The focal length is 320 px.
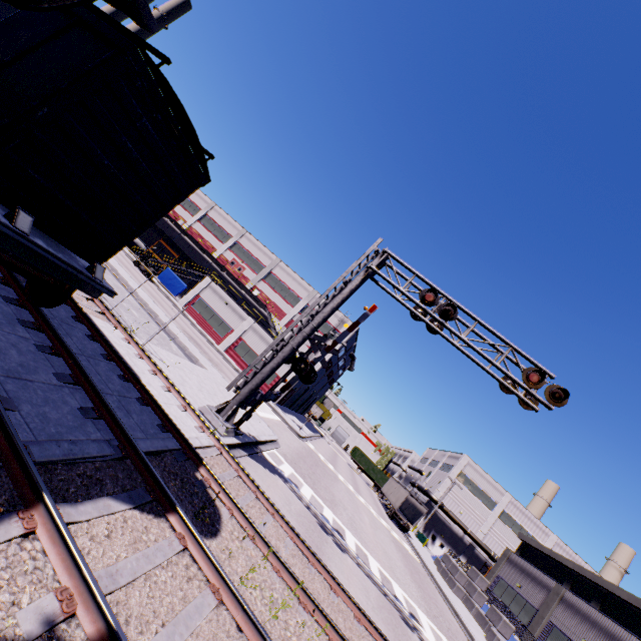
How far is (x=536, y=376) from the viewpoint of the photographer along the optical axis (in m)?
10.3

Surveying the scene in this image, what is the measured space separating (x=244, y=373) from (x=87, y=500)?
7.22 meters

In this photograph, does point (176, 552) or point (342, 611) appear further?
point (342, 611)

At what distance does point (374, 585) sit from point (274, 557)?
7.87 m

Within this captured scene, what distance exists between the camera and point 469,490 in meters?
52.1

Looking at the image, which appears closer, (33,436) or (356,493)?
(33,436)

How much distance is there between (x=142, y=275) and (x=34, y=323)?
1231 inches

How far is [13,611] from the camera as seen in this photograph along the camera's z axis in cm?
262

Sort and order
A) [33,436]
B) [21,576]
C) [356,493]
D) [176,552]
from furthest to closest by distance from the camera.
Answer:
[356,493]
[176,552]
[33,436]
[21,576]

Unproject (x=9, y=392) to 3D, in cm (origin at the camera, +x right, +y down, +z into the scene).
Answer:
(-429, 99, 442)

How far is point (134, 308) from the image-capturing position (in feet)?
59.9

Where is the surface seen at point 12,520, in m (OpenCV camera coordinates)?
(-2.96, 1.92, 3.08)

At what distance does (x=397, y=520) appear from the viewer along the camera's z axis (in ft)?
128

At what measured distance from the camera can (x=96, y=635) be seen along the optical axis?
9.36 feet

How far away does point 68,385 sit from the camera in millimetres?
5723

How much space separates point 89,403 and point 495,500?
204 ft

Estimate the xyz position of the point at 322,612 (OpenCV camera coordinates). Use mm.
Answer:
(29, 5693, 6250)

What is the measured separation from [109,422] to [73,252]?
375 cm

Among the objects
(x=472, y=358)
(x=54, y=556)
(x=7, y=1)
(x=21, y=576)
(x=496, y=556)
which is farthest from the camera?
(x=496, y=556)

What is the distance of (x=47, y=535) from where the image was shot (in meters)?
3.19

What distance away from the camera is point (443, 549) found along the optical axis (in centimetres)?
4972

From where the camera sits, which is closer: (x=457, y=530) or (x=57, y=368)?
(x=57, y=368)

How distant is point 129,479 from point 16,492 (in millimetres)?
1927
